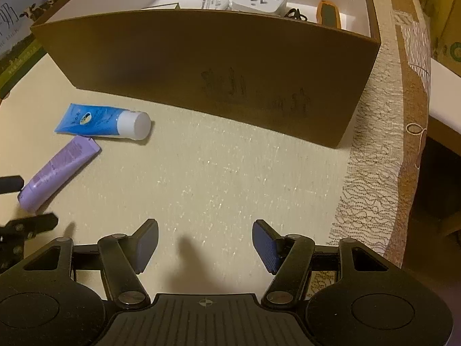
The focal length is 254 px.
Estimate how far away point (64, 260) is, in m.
0.069
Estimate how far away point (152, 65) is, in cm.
20.7
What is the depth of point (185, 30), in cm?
15.4
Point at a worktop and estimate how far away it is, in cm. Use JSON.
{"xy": [223, 174], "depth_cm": 21.5}
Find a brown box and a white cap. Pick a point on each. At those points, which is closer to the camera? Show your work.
Brown box: pixel (206, 72), depth ~ 18.9 cm
White cap: pixel (134, 125), depth ~ 22.5 cm
Comparison: 18.9 < 22.5
Closer to the camera: brown box
